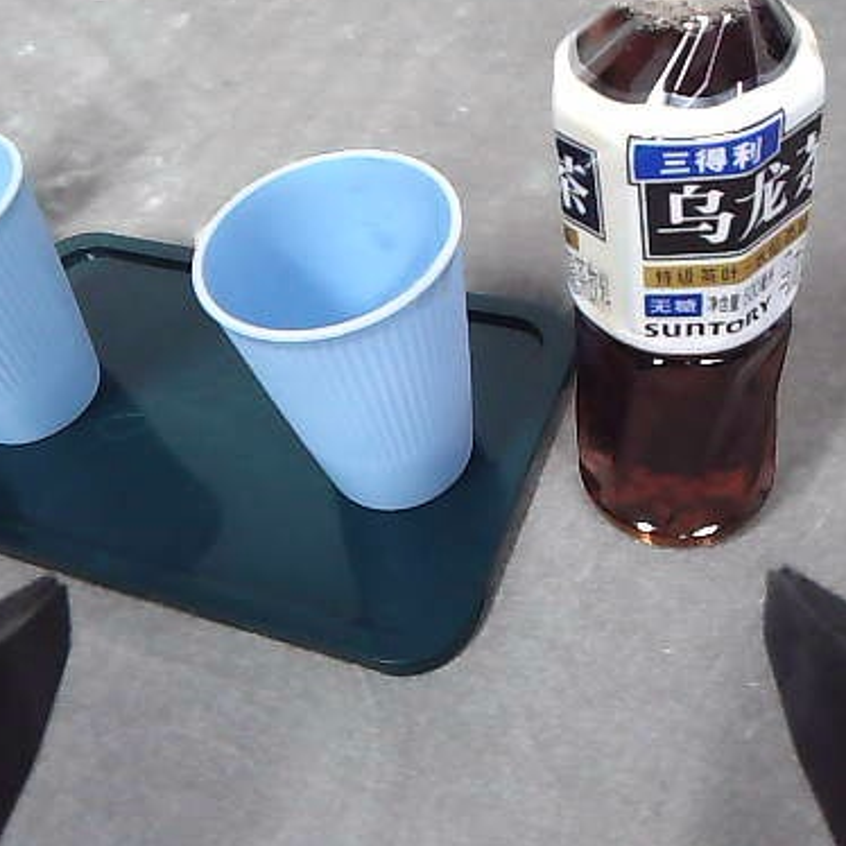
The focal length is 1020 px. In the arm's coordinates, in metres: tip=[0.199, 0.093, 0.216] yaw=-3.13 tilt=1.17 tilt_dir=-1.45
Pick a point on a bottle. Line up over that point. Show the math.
Bottle: pixel (693, 87)
Spot straight below the gripper: below the picture
Error right in the picture ≈ 0.053 m
Error up in the picture ≈ 0.125 m
Picture right, in the arm's axes = (cos(yaw), sin(yaw)) = (cos(-3.13), sin(-3.13)) = (-1.000, -0.012)
Picture up, in the arm's axes = (-sin(yaw), cos(yaw)) = (0.012, -1.000)
Move = error right * picture right + error up * picture up = 0.053 * (-1.000, -0.012) + 0.125 * (0.012, -1.000) = (-0.051, -0.126) m
Goal = tip + move = (0.199, 0.093) + (-0.051, -0.126) = (0.148, -0.033) m
Distance to move = sqrt((-0.051)^2 + (-0.126)^2) = 0.136 m
Lined up to begin with (within 0.02 m)? 0.136 >= 0.02, so no
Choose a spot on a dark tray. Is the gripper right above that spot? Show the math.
Dark tray: pixel (179, 498)
Spot straight below the gripper: below the picture
Error right in the picture ≈ -0.133 m
Error up in the picture ≈ 0.167 m
Picture right, in the arm's axes = (cos(yaw), sin(yaw)) = (cos(-3.13), sin(-3.13)) = (-1.000, -0.012)
Picture up, in the arm's axes = (-sin(yaw), cos(yaw)) = (0.012, -1.000)
Move = error right * picture right + error up * picture up = -0.133 * (-1.000, -0.012) + 0.167 * (0.012, -1.000) = (0.135, -0.165) m
Goal = tip + move = (0.199, 0.093) + (0.135, -0.165) = (0.334, -0.072) m
Distance to move = sqrt(0.135^2 + (-0.165)^2) = 0.213 m
Lined up (within 0.02 m)? 0.213 >= 0.02, so no
